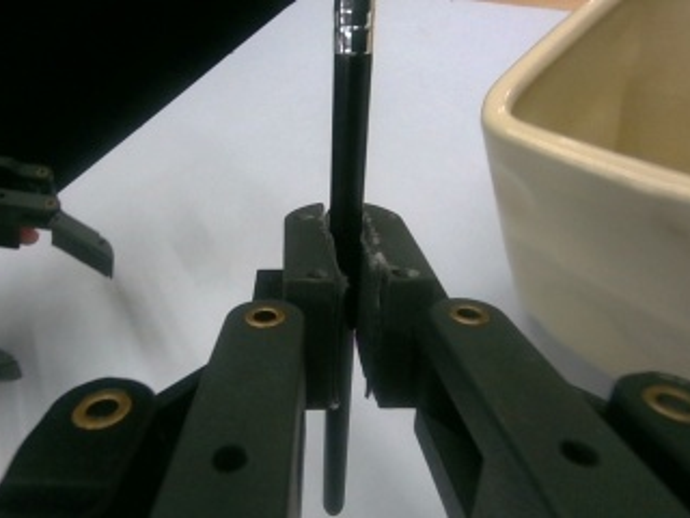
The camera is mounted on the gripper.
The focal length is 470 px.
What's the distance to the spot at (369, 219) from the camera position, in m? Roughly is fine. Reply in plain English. The spot at (369, 219) has a depth from the camera of 0.11 metres.
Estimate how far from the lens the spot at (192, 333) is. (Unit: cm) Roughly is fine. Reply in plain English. Relative to the camera, the spot at (192, 333) sits at a depth of 27 centimetres.
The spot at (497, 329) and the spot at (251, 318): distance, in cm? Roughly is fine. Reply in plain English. As the crow flies, the spot at (497, 329) to the spot at (251, 318) is 4 centimetres.
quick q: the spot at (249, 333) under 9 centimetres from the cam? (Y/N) Y
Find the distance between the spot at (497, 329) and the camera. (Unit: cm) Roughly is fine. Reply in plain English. Along the camera's viewing axis, the spot at (497, 329) is 7 centimetres out.
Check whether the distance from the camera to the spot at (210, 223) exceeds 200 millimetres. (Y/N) Y
